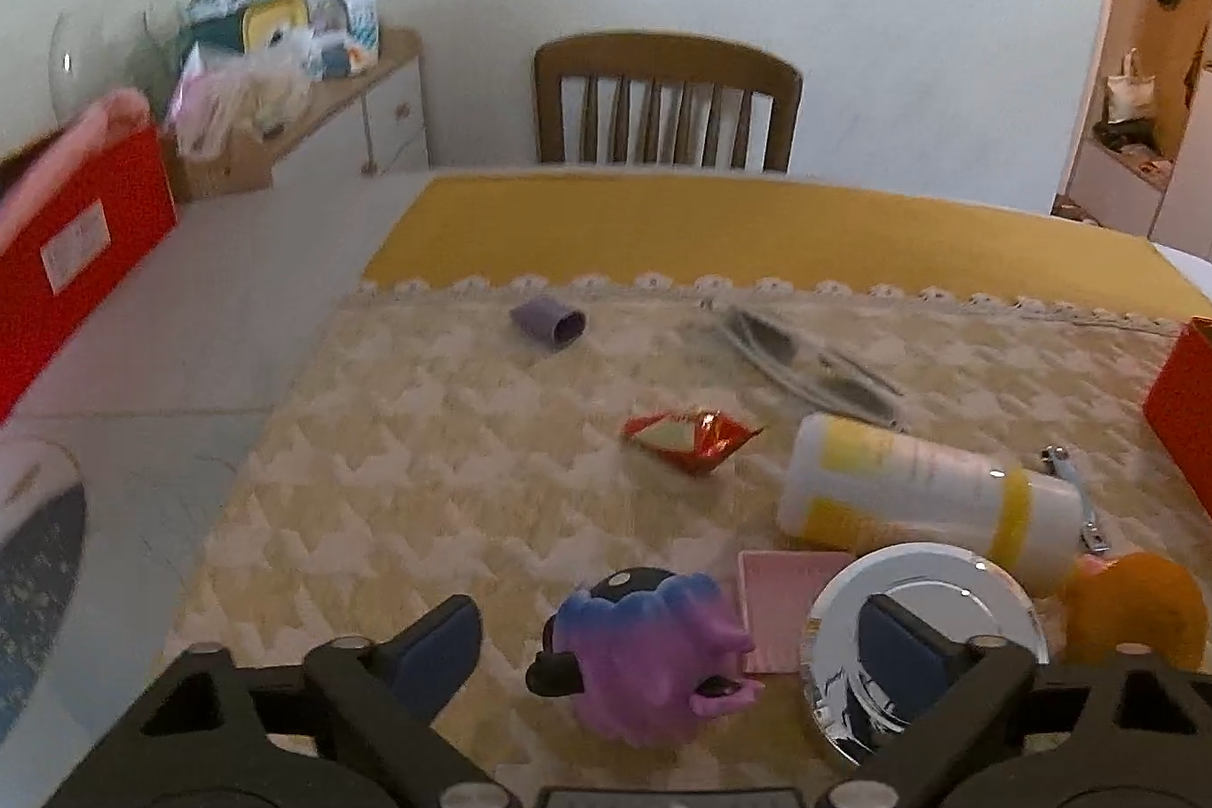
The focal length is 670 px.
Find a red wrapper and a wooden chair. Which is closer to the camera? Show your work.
Red wrapper: pixel (691, 436), depth ≈ 24.7 cm
Wooden chair: pixel (668, 57), depth ≈ 92.1 cm
Comparison: 24.7 < 92.1
Answer: red wrapper
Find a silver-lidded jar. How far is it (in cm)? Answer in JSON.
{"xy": [924, 582], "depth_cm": 18.3}
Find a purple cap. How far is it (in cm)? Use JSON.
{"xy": [549, 320], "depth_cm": 30.8}
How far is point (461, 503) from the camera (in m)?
0.242
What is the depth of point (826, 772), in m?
0.174
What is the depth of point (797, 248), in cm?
40.7
